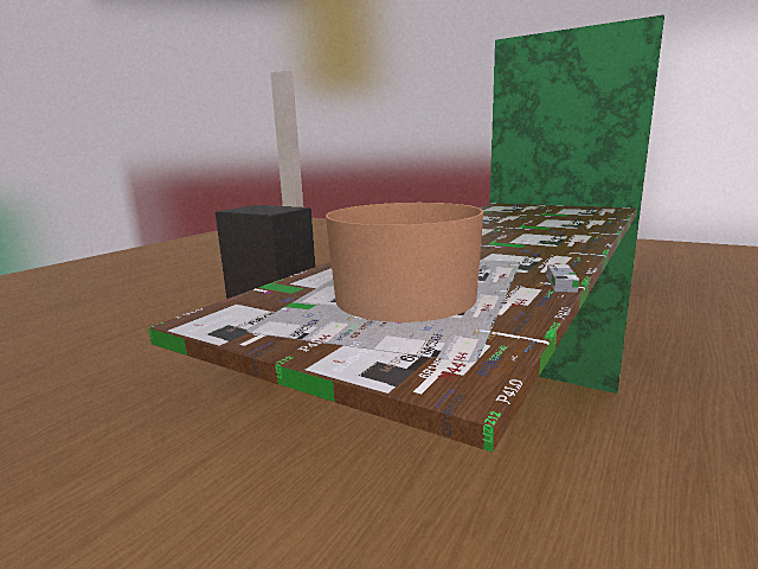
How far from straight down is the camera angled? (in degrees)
73°

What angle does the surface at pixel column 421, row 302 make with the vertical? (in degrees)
3°

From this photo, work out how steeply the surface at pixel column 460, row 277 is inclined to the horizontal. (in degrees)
87°

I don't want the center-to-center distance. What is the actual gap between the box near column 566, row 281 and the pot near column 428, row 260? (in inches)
5.1 in

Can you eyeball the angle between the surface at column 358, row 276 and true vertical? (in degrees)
3°

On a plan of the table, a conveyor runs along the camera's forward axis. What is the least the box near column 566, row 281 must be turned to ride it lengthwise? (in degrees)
11°

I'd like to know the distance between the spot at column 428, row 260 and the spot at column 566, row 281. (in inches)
10.8 in

